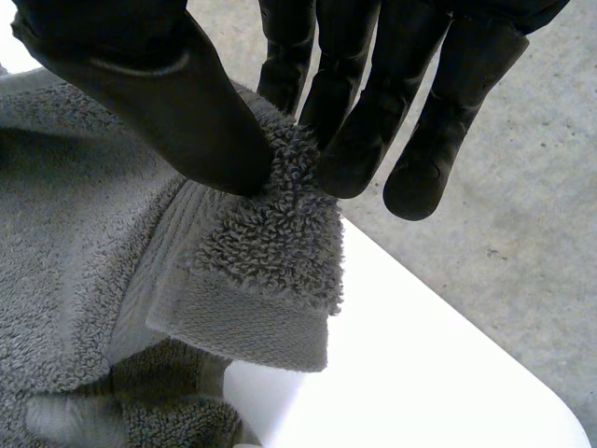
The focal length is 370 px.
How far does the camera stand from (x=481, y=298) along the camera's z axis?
56.5cm

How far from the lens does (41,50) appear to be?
62 millimetres

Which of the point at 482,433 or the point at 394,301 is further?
the point at 394,301

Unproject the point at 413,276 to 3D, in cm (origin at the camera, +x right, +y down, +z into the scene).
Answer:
(18.8, 8.9, 58.4)

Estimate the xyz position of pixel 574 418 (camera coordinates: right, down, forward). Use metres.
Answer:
(0.393, 0.278, 0.514)

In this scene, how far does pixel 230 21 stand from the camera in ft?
2.14

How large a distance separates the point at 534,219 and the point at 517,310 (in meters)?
0.14

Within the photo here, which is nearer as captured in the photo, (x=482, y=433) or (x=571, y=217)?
(x=482, y=433)

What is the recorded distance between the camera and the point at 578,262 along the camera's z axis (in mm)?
500

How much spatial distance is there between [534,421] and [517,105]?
0.40 meters

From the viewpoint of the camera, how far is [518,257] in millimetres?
531

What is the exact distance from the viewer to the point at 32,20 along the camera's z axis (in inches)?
2.41

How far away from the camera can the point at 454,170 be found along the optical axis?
545 mm

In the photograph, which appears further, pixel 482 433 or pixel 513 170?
pixel 513 170

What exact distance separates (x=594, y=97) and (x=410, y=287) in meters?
0.34

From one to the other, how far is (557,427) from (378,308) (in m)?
0.27

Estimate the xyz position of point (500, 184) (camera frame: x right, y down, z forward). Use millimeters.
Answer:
(294, -52, 523)

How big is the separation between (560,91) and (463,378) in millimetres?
384

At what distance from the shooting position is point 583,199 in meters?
0.48

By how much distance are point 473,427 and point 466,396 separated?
40mm

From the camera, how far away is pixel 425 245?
58.5cm
